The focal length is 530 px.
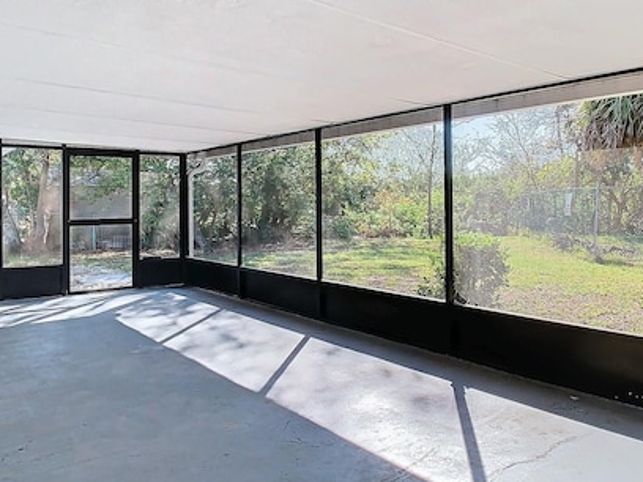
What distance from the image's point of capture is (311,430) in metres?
3.37

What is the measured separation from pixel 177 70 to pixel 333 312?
351 centimetres

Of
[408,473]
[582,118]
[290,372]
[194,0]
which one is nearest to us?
[194,0]

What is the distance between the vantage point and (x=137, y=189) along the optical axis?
29.2 ft

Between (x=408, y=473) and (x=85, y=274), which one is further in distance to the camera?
(x=85, y=274)

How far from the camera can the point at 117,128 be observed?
646 cm

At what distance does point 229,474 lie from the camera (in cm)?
287

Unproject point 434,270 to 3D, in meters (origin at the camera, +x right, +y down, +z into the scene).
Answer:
(1.46, 0.37, 6.68)

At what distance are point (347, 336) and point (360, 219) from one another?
2553mm

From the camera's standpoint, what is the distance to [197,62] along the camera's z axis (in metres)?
3.41

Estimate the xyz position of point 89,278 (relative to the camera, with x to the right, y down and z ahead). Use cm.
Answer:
(-363, 56, 869)

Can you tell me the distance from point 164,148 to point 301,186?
2402 mm

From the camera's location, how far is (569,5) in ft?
7.55

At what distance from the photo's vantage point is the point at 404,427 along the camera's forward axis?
3.35 meters

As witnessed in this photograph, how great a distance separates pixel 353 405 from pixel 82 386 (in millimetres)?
2120

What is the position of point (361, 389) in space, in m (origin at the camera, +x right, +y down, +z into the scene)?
(0.32, 1.12, 4.06)

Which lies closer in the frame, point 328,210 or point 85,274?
point 328,210

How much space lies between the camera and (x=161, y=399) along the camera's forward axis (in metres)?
4.00

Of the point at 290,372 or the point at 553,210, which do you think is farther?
the point at 553,210

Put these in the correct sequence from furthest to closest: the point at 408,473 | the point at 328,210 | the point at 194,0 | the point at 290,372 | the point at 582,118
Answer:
the point at 328,210 > the point at 582,118 > the point at 290,372 > the point at 408,473 > the point at 194,0

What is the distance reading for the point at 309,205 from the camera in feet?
25.8

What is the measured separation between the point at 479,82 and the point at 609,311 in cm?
303

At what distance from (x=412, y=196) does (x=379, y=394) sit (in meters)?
4.10
